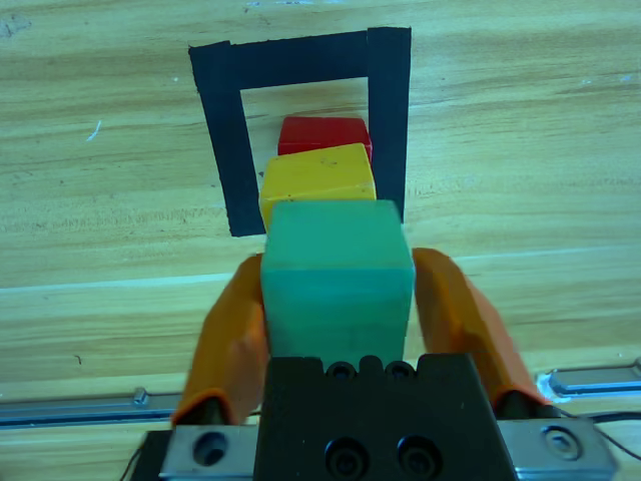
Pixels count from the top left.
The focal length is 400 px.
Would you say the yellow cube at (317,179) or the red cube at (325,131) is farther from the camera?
the red cube

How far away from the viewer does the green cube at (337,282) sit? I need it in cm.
approximately 10.5 cm

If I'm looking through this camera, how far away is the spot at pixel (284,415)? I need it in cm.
approximately 6.7 cm

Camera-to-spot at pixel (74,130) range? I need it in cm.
approximately 20.2 cm

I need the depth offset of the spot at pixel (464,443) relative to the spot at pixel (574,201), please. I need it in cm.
approximately -16.3 cm

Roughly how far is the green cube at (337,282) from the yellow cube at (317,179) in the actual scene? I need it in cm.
approximately 4.9 cm

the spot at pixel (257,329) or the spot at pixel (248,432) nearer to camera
the spot at pixel (248,432)

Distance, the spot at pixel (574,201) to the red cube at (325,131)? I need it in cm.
approximately 15.4 cm

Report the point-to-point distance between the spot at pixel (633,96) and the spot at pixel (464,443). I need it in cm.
approximately 21.5 cm

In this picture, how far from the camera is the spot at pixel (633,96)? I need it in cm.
approximately 19.4 cm

